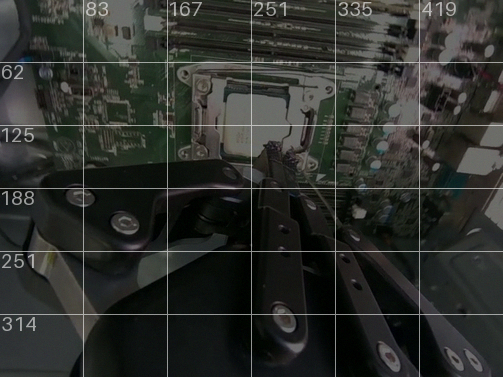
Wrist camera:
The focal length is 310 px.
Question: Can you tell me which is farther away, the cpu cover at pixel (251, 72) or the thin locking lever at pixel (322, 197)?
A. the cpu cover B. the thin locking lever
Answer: B

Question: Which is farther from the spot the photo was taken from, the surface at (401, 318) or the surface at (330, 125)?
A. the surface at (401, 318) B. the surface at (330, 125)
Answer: B

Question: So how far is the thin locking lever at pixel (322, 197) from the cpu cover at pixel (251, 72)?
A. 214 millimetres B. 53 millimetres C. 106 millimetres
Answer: C

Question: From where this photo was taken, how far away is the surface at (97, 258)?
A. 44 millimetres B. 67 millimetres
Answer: B

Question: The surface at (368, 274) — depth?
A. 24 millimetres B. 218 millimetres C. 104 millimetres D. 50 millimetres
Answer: C

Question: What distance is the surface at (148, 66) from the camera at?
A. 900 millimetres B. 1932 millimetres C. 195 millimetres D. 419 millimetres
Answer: C

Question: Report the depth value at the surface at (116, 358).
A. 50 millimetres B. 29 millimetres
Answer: A

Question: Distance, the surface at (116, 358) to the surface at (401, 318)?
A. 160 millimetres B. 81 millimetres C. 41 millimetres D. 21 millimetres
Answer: B

